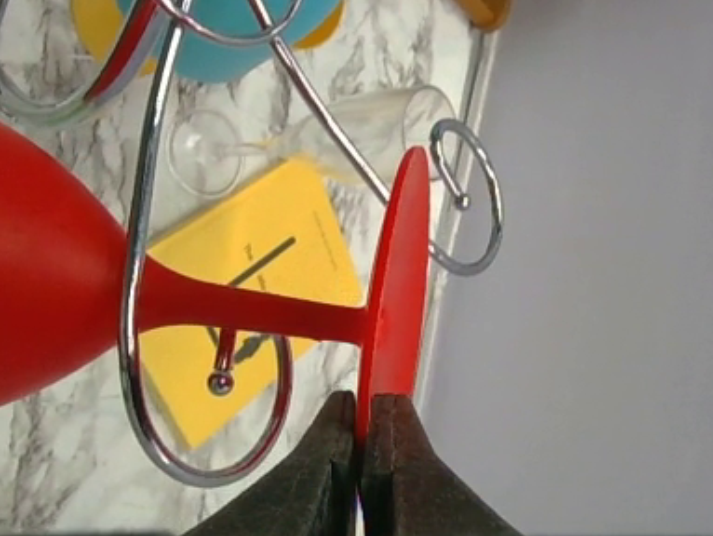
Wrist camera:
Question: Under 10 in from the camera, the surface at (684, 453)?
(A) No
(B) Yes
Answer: A

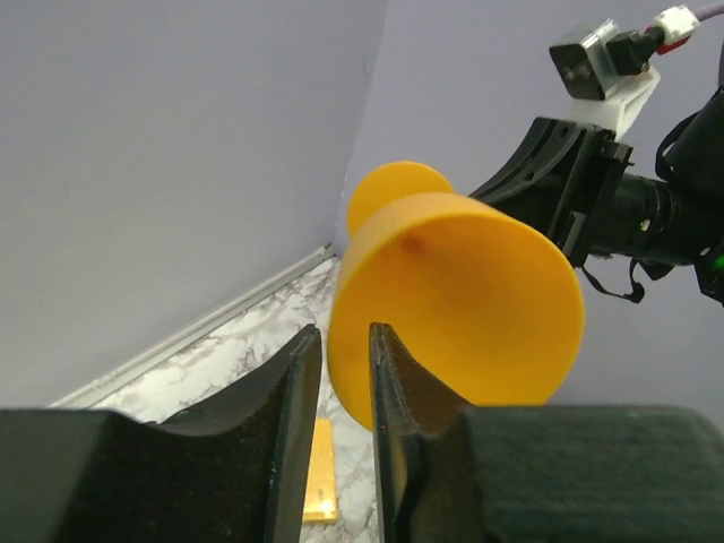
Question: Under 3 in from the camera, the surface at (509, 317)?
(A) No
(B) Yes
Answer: A

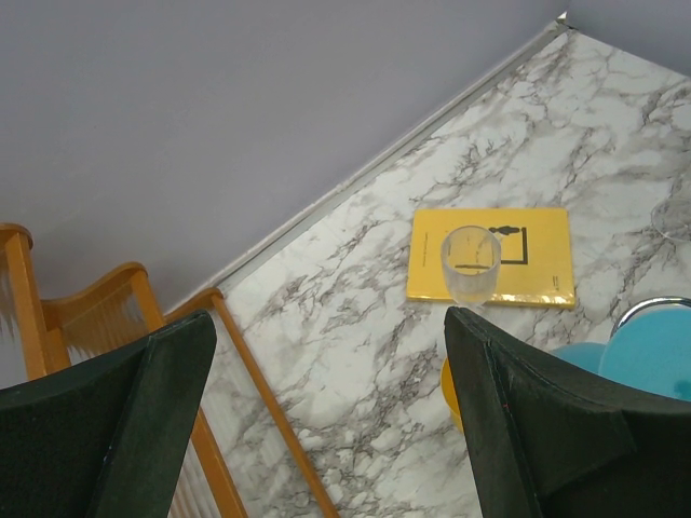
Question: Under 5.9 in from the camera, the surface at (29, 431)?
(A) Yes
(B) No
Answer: A

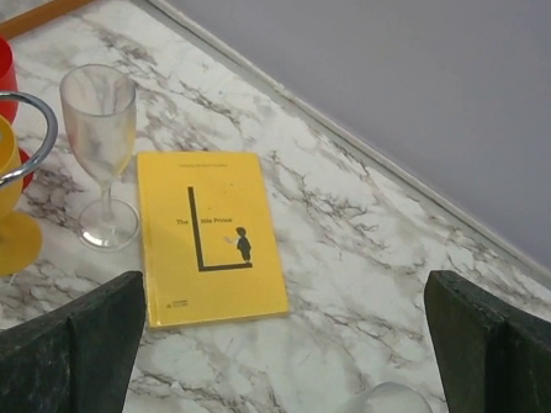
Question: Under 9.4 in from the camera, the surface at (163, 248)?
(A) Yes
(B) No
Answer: B

